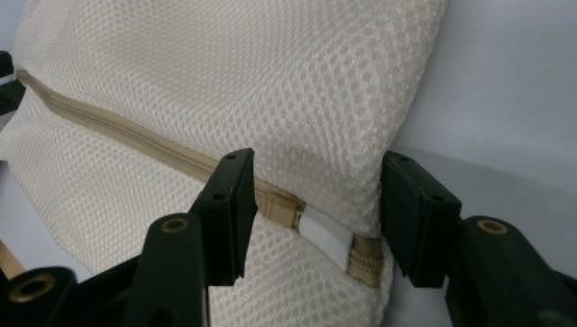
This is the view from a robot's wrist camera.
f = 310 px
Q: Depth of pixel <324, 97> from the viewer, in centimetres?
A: The camera is 9.8 centimetres from pixel <324, 97>.
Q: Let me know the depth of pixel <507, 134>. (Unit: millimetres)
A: 108 millimetres.
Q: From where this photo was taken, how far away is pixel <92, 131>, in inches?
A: About 8.1 inches from the camera.
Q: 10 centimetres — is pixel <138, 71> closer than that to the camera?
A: No
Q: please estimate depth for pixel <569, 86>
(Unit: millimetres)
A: Maybe 99 millimetres.
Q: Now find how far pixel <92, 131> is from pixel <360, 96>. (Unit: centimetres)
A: Straight line: 19.1 centimetres.
